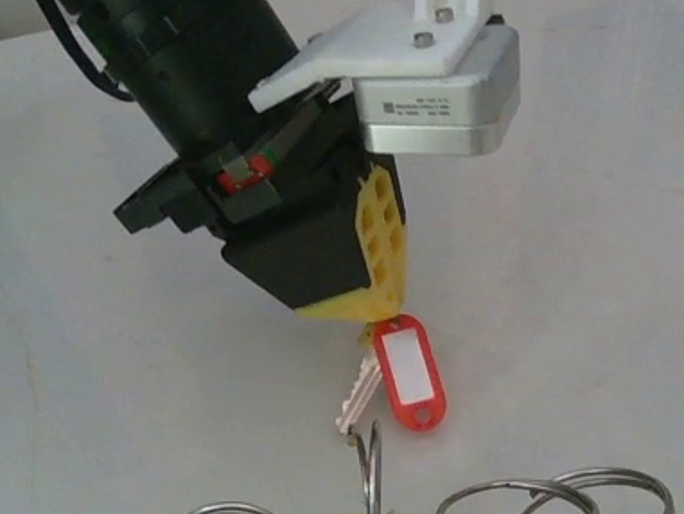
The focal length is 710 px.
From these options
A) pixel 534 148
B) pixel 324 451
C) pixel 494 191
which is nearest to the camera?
pixel 324 451

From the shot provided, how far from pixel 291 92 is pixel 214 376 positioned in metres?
0.146

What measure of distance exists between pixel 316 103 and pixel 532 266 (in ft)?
0.545

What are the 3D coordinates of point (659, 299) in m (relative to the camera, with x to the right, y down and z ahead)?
(0.149, 0.020, 0.324)

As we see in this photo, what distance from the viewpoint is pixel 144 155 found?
0.453m

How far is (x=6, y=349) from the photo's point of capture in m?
0.338

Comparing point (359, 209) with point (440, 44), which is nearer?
point (440, 44)

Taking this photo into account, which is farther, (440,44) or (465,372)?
(465,372)

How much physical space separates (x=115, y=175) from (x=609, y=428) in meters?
0.319

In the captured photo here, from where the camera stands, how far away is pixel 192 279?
1.189 feet

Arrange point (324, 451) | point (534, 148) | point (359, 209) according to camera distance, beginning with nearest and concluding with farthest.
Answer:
point (359, 209) → point (324, 451) → point (534, 148)

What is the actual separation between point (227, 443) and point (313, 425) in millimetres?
36

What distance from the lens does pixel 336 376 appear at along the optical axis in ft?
1.008

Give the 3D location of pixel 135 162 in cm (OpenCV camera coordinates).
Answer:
(-12.8, -5.8, 44.9)

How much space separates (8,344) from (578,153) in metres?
0.325

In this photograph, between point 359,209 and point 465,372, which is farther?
point 465,372

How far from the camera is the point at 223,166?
0.708 ft

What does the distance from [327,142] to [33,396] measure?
185 millimetres

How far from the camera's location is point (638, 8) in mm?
555

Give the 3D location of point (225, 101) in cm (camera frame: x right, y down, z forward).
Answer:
(-3.6, -4.8, 22.6)

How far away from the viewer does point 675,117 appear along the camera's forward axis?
435mm

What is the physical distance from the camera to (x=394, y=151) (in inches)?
8.48

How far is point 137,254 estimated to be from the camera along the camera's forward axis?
15.04 inches
